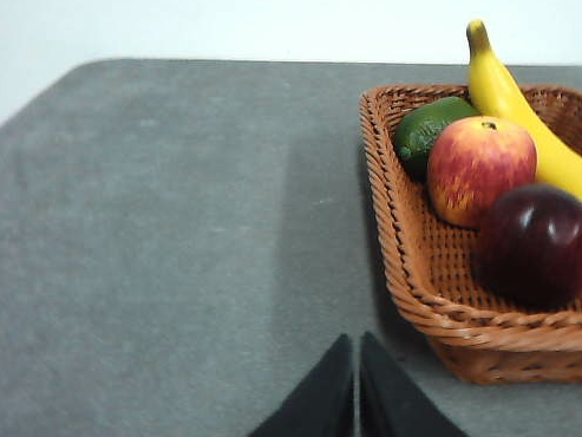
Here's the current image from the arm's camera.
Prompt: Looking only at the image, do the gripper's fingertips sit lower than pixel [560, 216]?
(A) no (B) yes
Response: (B) yes

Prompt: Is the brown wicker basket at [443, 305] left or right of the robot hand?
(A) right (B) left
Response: (A) right

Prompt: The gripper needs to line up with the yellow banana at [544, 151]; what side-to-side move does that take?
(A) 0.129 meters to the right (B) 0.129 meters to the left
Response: (A) 0.129 meters to the right

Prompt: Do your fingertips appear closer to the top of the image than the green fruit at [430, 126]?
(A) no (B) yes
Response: (A) no

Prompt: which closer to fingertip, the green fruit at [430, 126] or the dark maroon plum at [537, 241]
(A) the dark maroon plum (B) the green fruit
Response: (A) the dark maroon plum

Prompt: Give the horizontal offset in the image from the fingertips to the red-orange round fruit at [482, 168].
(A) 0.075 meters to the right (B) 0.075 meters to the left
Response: (A) 0.075 meters to the right

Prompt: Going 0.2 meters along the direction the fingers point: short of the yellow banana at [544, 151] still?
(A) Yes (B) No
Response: (A) Yes

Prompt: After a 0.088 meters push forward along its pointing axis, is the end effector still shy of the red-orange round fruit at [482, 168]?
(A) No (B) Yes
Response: (B) Yes

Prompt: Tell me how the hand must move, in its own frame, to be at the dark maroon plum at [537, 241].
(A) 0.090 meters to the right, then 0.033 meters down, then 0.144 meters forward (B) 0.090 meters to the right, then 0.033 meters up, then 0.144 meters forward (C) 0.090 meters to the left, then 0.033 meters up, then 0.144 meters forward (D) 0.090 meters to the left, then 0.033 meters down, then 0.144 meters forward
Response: (A) 0.090 meters to the right, then 0.033 meters down, then 0.144 meters forward

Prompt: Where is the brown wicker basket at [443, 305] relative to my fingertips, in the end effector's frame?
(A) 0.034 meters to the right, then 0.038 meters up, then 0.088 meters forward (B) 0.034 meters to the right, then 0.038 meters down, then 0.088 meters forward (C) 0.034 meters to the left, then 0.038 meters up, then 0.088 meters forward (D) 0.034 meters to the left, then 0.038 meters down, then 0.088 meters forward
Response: (B) 0.034 meters to the right, then 0.038 meters down, then 0.088 meters forward

